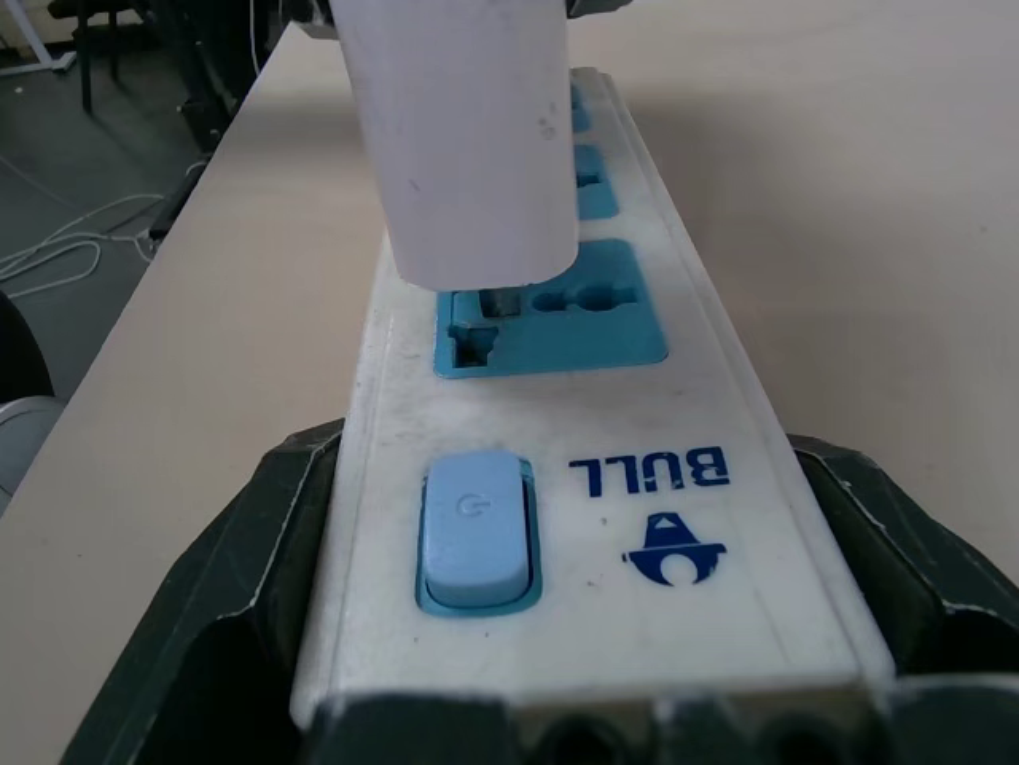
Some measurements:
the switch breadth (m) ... 0.011
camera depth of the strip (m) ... 0.079
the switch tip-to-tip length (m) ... 0.018
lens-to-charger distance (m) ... 0.065
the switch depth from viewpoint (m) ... 0.067
